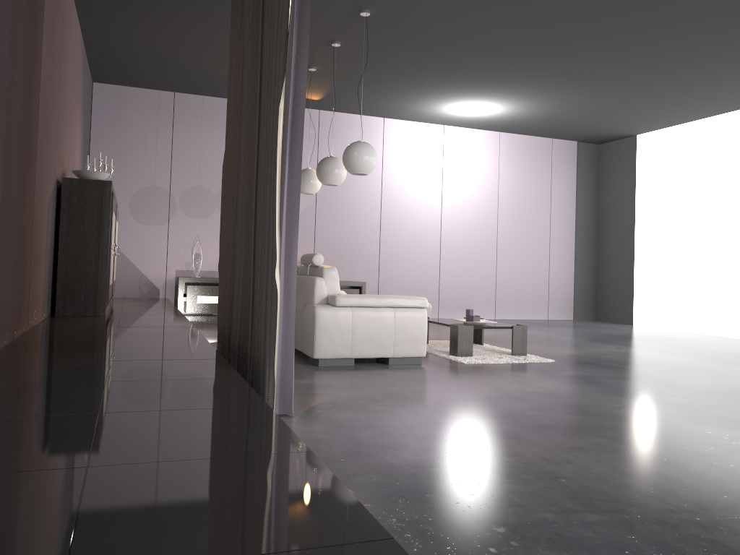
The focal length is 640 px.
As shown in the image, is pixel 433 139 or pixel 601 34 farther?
pixel 433 139

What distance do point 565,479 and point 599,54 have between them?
5.28 m

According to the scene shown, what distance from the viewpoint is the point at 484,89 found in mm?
7913

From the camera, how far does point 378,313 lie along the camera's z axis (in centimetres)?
493

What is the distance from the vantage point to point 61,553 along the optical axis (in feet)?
3.17

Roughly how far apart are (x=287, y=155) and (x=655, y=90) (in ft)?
20.1

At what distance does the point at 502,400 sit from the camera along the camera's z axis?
3748mm

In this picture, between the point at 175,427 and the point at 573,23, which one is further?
the point at 573,23

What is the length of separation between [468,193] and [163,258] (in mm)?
4659

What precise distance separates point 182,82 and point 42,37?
4186mm

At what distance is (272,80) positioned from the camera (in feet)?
9.77

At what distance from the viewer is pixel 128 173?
8.29 meters

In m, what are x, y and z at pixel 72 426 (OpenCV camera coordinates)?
(-0.79, 0.48, 1.70)

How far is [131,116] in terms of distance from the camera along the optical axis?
8324mm

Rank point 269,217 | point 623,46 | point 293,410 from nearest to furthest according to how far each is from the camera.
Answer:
point 269,217 → point 293,410 → point 623,46

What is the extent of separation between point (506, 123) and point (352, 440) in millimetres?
7666

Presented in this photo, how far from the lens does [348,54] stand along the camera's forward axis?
677 centimetres

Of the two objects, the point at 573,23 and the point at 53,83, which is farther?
the point at 573,23

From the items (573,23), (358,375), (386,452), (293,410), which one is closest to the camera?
(386,452)

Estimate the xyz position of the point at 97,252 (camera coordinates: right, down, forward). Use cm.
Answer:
(-215, 5, 506)

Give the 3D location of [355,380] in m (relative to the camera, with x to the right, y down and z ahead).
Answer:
(-0.10, 0.89, 4.25)

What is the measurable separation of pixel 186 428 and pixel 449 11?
4756 millimetres

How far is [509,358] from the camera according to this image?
547 cm
